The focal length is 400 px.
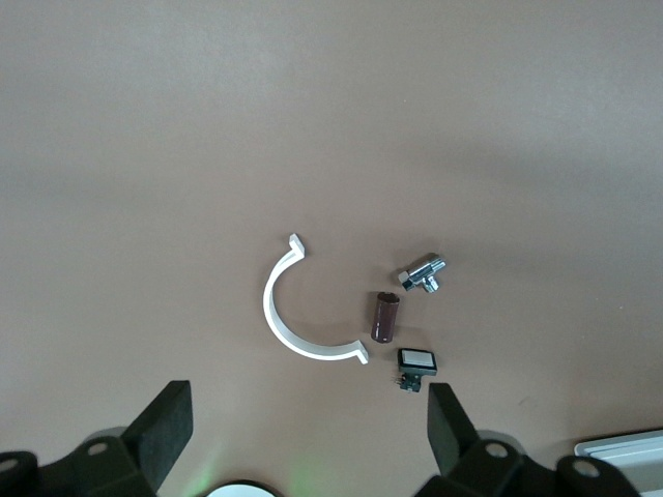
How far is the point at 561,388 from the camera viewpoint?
0.570 metres

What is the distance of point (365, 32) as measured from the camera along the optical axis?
0.424 meters

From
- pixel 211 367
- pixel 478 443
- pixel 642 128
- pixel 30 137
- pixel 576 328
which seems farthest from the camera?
pixel 211 367

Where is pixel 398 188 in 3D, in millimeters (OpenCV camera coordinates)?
(76, -77, 481)

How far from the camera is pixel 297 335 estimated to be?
1.837 feet

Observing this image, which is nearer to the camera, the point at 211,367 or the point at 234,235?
the point at 234,235

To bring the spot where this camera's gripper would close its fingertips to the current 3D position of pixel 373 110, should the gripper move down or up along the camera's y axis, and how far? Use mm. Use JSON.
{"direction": "up", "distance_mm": 223}

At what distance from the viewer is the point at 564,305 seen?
525mm

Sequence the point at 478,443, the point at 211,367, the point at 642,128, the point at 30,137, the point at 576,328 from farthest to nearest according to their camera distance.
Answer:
1. the point at 211,367
2. the point at 576,328
3. the point at 30,137
4. the point at 642,128
5. the point at 478,443

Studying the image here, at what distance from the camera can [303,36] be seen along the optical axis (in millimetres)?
429

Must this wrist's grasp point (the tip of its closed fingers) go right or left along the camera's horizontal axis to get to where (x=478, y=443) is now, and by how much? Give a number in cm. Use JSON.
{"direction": "right", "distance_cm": 5.0}

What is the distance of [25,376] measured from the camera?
23.94 inches

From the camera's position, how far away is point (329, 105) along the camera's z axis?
0.452m

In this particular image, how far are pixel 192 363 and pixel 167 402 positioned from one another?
0.490 m

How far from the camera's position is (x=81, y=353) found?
58.9cm

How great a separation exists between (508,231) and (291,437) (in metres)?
0.443

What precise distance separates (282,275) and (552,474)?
1.466 feet

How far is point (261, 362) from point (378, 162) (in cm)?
32.7

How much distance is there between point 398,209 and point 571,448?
468 mm

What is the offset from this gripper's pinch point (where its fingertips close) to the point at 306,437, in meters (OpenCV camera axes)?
(-0.034, 0.226, 0.461)

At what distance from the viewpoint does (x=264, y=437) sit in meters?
0.629

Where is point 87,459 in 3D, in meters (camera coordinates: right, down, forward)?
(-0.063, 0.053, 0.101)

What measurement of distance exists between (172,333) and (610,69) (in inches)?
24.71

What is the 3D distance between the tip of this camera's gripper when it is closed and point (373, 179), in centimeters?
35.3

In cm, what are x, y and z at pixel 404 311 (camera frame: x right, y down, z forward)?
(9.3, 7.8, 53.9)

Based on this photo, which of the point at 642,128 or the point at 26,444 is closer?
the point at 642,128
